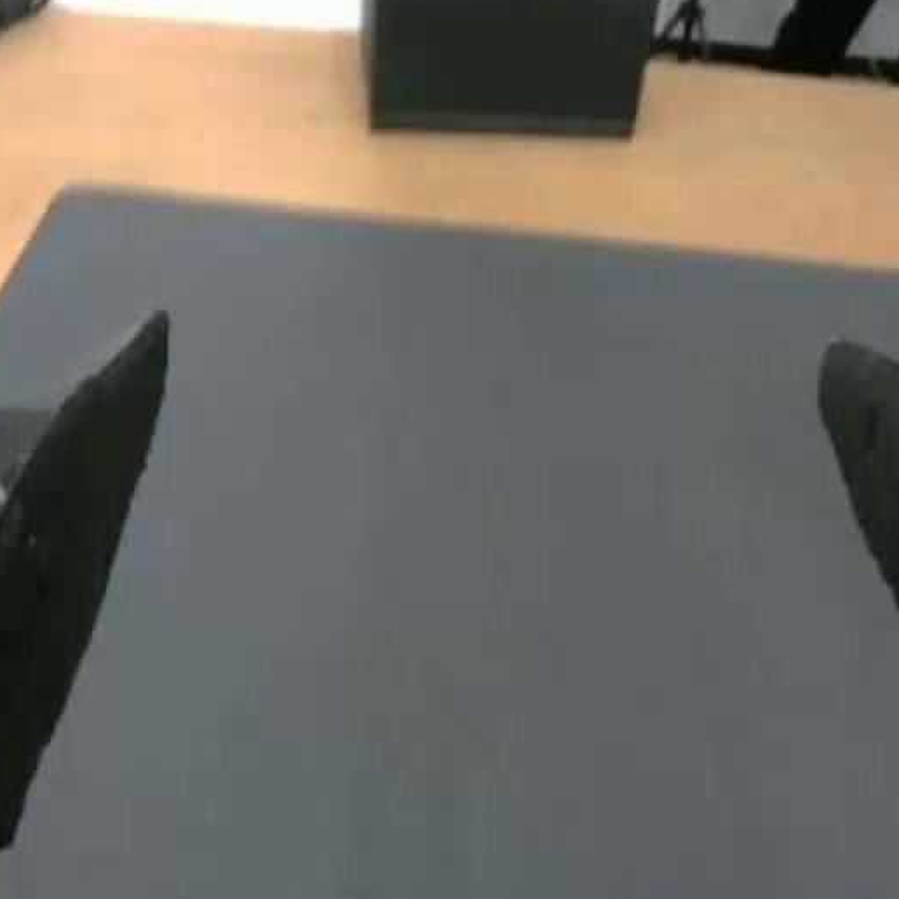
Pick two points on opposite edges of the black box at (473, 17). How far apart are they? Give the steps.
Real size ~ 20.6 cm
Edge pixels: (363, 14), (652, 22)
Size in pixels = sqrt((652 - 363)**2 + (22 - 14)**2) = 289 px
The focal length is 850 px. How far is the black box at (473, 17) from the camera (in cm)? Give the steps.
Depth = focal length * real size / size in pixels = 850 * 20.6 / 289 = 60.6 cm
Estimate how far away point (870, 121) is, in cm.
70.3
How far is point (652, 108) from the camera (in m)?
0.68
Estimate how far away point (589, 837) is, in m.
0.28
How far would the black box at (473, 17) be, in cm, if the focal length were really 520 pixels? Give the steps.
Depth = focal length * real size / size in pixels = 520 * 20.6 / 289 = 37.1 cm
